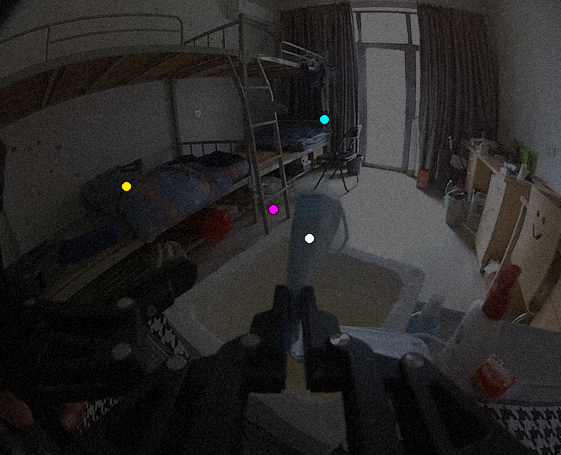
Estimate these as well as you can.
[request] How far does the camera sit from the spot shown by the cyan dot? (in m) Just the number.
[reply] 3.27
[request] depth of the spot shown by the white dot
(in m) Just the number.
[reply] 0.12
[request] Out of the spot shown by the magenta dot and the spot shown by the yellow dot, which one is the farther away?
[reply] spot shown by the magenta dot
